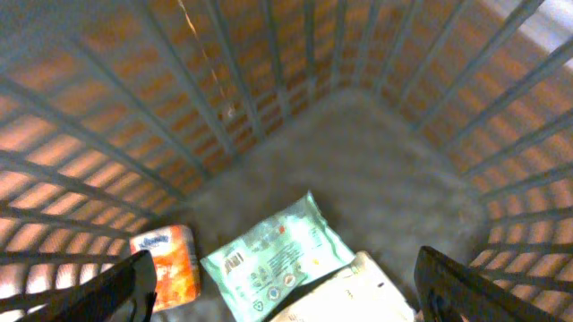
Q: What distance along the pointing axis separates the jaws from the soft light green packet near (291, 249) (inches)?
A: around 5.2 inches
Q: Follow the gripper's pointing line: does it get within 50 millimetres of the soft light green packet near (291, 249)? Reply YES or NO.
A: NO
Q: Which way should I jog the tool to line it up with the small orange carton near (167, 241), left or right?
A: left
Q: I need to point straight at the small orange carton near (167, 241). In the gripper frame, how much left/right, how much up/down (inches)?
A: left: 4.6 inches / down: 4.8 inches
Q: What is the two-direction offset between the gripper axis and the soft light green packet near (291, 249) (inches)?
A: right: 0.2 inches / down: 4.6 inches
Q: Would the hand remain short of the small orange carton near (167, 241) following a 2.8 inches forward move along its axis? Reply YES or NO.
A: YES
